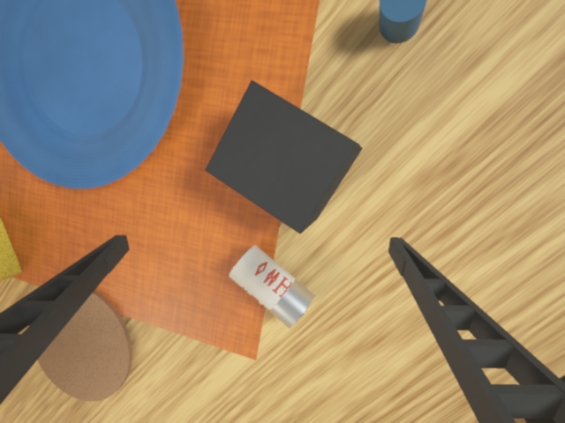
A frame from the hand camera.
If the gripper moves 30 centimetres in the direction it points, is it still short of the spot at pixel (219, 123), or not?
No
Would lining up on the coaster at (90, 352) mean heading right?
No
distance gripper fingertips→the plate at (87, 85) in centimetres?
Around 20.6 centimetres to the plate at (87, 85).
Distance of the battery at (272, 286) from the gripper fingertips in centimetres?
I estimate 8.8 centimetres.
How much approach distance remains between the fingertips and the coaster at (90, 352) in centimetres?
9.7 centimetres ahead.
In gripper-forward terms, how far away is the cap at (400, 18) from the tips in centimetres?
Estimated 8.0 centimetres.
